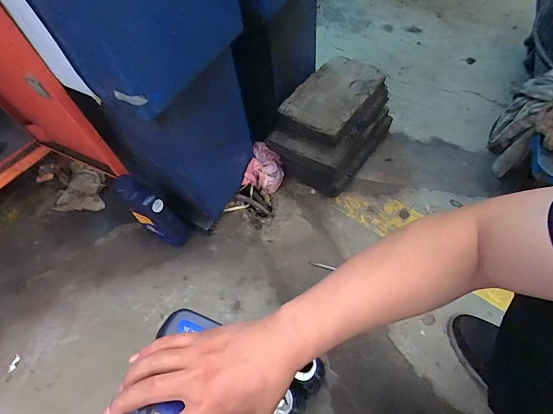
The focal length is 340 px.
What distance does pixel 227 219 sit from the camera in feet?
3.15

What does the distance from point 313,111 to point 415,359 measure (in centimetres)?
60.5

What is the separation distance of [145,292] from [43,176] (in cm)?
45.0

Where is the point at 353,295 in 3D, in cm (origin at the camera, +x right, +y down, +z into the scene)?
(8.3, 9.5, 36.4)

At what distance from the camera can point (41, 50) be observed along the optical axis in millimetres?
536

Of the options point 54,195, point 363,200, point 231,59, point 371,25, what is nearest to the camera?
point 231,59

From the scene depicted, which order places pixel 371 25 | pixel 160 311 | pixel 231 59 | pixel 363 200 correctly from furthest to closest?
pixel 371 25 → pixel 363 200 → pixel 160 311 → pixel 231 59

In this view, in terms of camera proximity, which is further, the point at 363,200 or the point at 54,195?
the point at 54,195

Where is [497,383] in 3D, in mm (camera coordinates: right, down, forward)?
(406, 324, 621)

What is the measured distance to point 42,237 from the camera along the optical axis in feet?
3.29

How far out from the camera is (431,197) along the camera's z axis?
0.91 meters

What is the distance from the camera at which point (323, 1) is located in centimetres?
136.6

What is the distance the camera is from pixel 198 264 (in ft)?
2.96

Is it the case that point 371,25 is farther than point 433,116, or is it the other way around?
point 371,25

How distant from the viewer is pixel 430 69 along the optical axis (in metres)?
1.14

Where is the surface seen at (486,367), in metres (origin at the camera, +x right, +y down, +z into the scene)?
(0.394, 0.301, 0.634)

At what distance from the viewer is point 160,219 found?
0.82 metres

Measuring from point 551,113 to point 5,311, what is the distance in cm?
138.1

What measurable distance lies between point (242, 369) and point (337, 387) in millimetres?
462

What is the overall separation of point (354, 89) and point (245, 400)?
776 mm

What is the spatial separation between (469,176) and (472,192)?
4.5 cm

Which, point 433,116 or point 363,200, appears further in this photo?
point 433,116

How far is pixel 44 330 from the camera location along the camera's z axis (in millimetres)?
852
